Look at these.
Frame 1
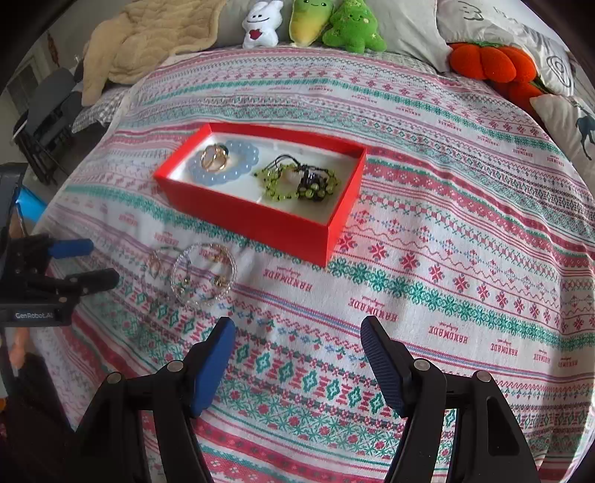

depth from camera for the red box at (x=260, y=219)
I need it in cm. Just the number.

17.3

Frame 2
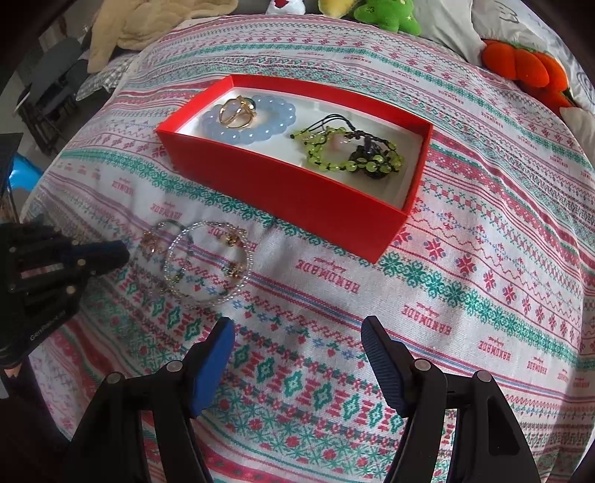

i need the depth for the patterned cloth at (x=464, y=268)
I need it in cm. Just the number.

14.3

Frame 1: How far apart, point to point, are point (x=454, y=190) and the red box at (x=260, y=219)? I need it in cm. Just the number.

22.3

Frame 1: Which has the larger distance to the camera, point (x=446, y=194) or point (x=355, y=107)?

point (x=355, y=107)

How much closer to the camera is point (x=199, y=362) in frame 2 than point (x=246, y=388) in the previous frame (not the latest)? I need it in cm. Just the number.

7.6

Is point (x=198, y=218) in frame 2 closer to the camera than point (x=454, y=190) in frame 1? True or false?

True

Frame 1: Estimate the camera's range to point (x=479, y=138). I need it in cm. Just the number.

25.3

